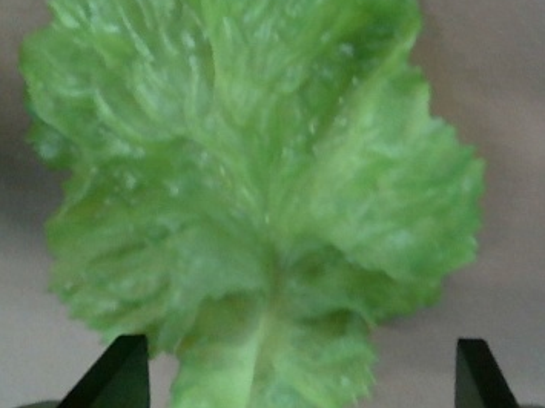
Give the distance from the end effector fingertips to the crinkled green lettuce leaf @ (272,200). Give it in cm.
Looks like 4.9 centimetres.
